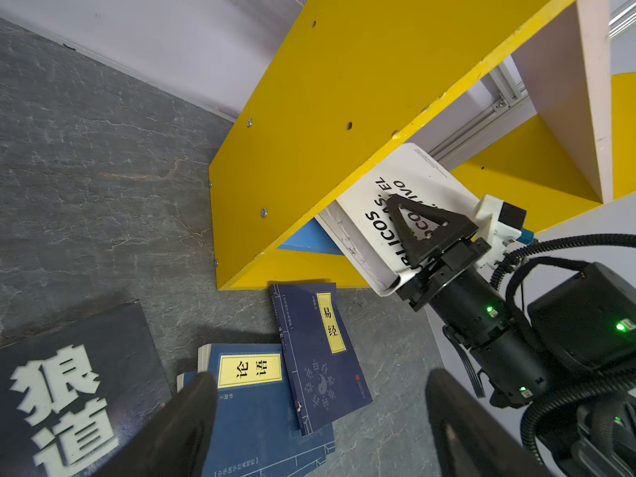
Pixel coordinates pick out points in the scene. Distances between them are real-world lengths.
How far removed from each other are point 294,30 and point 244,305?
0.327 metres

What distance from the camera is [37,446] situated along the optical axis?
0.208 meters

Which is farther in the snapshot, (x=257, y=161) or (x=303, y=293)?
(x=303, y=293)

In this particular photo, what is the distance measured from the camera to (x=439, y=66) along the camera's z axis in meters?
0.161

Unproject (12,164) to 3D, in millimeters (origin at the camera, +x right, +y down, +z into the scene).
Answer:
(-327, -74, 283)

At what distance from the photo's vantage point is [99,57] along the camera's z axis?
1.323 feet

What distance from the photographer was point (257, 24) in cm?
44.2

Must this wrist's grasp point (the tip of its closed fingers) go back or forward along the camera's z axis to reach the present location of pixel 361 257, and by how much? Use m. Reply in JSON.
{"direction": "forward", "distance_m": 0.180}

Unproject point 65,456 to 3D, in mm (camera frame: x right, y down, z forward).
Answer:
(-202, 163, 215)

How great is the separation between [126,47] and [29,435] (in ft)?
1.591

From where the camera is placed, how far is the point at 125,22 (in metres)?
0.398

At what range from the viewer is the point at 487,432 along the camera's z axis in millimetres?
66

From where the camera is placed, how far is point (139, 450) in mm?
61

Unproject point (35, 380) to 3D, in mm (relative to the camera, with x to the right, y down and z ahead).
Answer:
(-231, 109, 219)

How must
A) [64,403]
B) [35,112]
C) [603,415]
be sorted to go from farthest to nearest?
[35,112], [64,403], [603,415]

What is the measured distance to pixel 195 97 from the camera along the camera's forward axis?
49.8 centimetres

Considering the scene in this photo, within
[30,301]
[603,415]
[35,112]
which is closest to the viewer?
[603,415]

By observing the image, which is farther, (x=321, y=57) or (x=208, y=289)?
(x=208, y=289)

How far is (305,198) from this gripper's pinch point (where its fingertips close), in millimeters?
172

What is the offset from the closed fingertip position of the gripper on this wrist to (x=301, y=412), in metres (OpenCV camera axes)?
(-0.019, 0.150, 0.238)

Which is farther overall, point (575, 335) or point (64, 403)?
point (64, 403)

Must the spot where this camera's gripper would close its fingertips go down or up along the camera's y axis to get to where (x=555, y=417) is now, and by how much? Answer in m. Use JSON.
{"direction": "down", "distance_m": 0.083}

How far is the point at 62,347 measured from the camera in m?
0.235

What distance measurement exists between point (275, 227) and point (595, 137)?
309 mm

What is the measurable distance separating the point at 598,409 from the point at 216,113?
24.34 inches

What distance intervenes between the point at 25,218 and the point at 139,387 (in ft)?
0.654

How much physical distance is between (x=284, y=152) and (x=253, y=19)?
30.4cm
